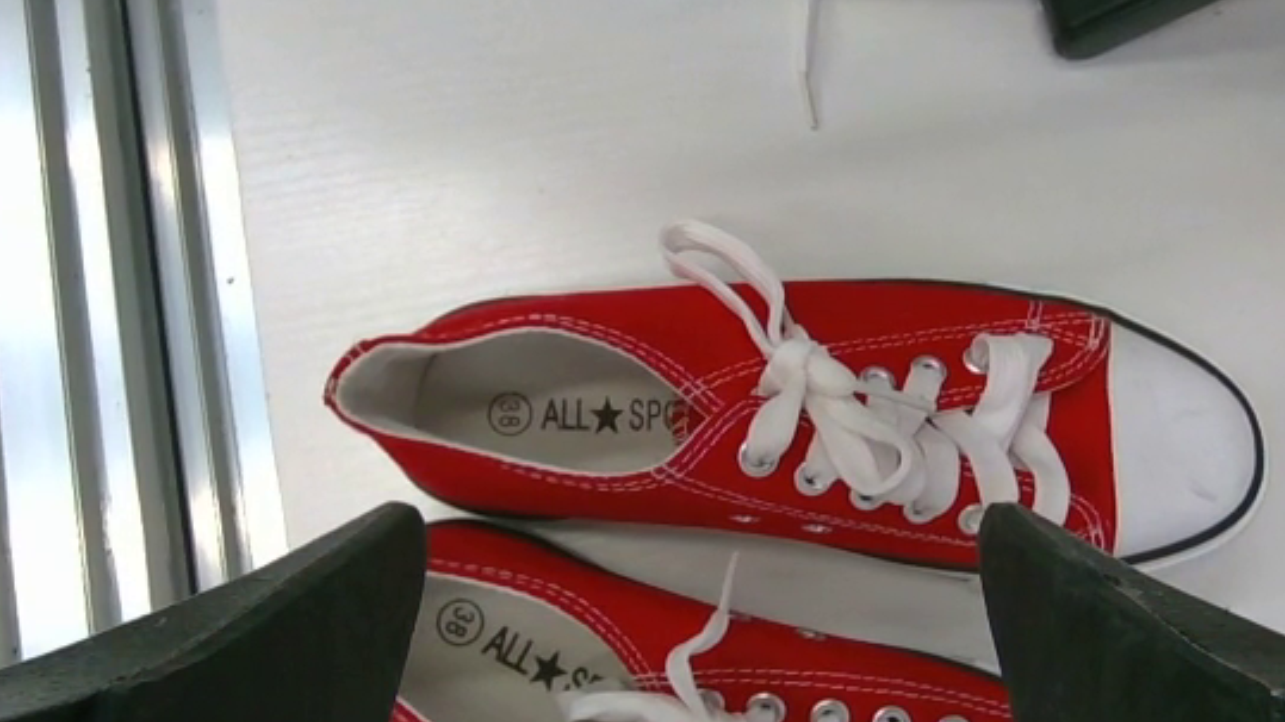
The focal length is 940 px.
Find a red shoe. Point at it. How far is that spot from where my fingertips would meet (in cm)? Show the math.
Where the fingertips would meet: at (698, 530), depth ≈ 14.9 cm
Red shoe: at (640, 406), depth ≈ 27.6 cm
Ahead = object depth - fingertip depth = 27.6 - 14.9 = 12.7 cm
Right of the fingertips ≈ -2.0 cm
Down from the fingertips ≈ -1.9 cm
Total distance = √(ahead² + right² + down²) = √(12.7² + (-2.0)² + (-1.9)²) = 13.0 cm
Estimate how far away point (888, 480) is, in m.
0.205
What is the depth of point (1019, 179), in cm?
30.9
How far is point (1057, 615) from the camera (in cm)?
11.6
